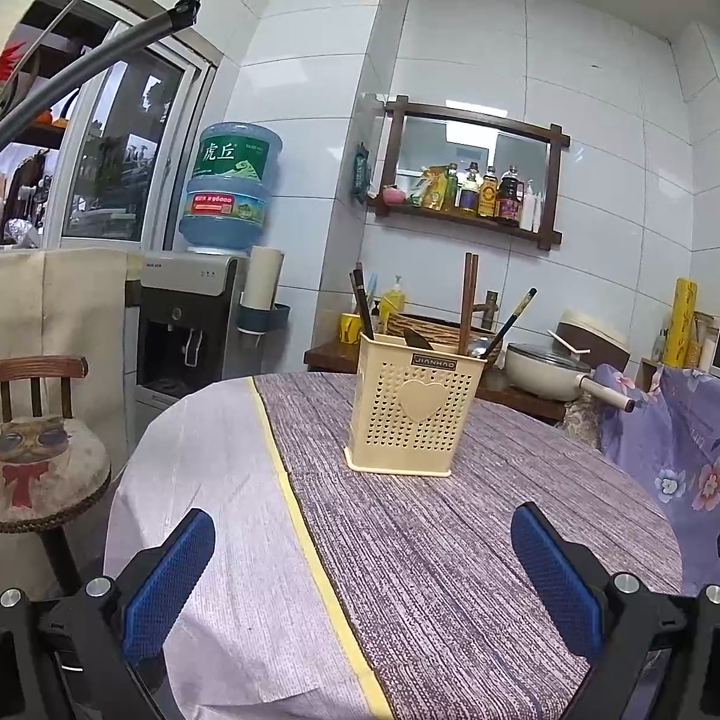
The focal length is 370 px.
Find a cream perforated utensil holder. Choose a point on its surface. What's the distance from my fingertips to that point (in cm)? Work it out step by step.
Where the fingertips would meet: at (361, 498), depth ≈ 13.1 cm
Cream perforated utensil holder: at (412, 396), depth ≈ 40.1 cm
Forward = object depth - fingertip depth = 40.1 - 13.1 = 27.0 cm
Right of the fingertips ≈ 5.6 cm
Down from the fingertips ≈ -4.2 cm
Straight-line distance = √(forward² + right² + down²) = √(27.0² + 5.6² + (-4.2)²) = 27.9 cm
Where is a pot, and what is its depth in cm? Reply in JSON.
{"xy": [539, 372], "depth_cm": 93.9}
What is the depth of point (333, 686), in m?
0.163
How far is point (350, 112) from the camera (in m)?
0.891
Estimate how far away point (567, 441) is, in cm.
65.6
